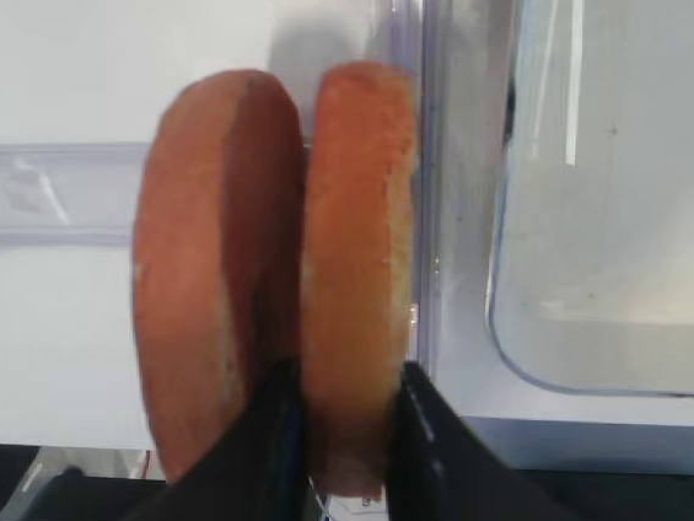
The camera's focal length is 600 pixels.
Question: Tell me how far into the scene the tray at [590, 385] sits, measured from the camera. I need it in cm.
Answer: 21.2

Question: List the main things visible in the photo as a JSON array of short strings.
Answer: ["two orange-brown rounded pieces", "dark gripper fingers", "clear plastic containers", "white surface"]

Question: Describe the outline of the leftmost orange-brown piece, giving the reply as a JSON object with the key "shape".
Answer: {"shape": "elongated with a curved, rounded outer edge"}

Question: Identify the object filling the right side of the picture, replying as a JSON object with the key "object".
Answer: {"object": "clear plastic container"}

